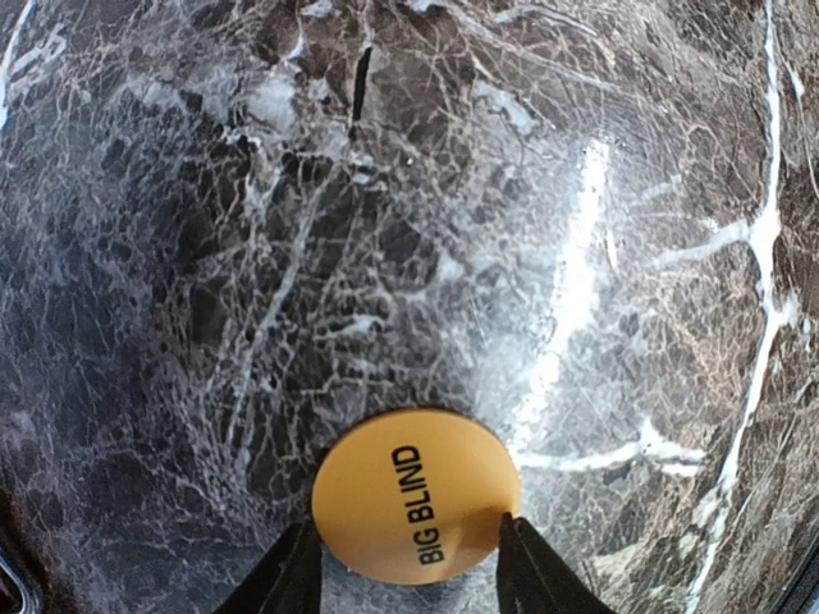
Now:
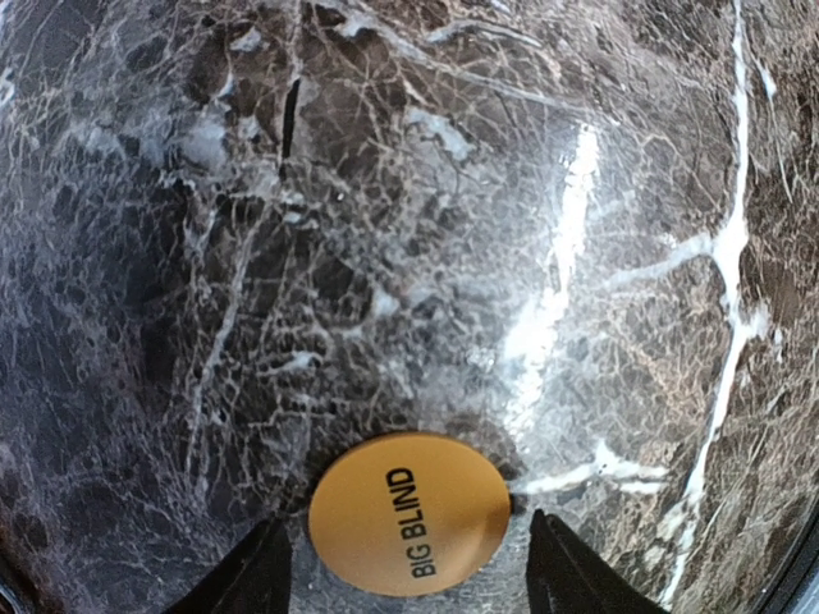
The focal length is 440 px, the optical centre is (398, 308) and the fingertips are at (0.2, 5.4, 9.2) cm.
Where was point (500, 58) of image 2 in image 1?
[561, 43]
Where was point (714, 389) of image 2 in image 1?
[749, 373]
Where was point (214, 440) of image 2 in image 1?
[261, 408]
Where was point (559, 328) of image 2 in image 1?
[613, 302]
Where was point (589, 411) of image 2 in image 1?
[637, 387]
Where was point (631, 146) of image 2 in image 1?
[677, 133]
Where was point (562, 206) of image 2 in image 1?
[617, 185]
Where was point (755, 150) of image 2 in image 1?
[786, 146]
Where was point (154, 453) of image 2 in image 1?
[193, 422]
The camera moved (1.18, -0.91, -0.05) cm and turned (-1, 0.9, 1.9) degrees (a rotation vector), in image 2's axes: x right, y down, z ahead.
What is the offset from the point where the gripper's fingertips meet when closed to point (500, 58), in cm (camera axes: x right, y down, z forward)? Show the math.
Same point in image 1: (561, 43)
Lens distortion: too large to triangulate
Depth ≈ 8.4 cm
Right of the camera ≈ 2.2 cm
Down from the camera ≈ -5.5 cm
From the fingertips = (right, down, depth) - fingertips = (2.2, -5.5, 8.4) - (0.2, 5.4, 9.2) = (2.0, -10.9, -0.8) cm
Between the fingers? no
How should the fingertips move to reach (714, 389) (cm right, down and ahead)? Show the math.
Same point in image 1: (749, 373)
Lens distortion: too large to triangulate
Depth ≈ 10.1 cm
Right of the camera ≈ 9.0 cm
Down from the camera ≈ 2.3 cm
From the fingertips = (right, down, depth) - fingertips = (9.0, 2.3, 10.1) - (0.2, 5.4, 9.2) = (8.8, -3.1, 0.9) cm
Between the fingers? no
